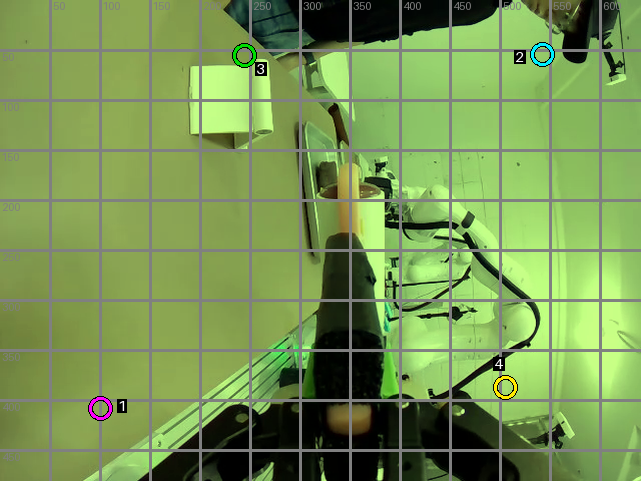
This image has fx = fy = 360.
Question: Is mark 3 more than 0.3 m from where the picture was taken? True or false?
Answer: True.

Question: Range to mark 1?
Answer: 0.26 m.

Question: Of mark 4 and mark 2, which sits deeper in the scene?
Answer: Mark 4.

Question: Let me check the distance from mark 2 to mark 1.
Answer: 3.68 m.

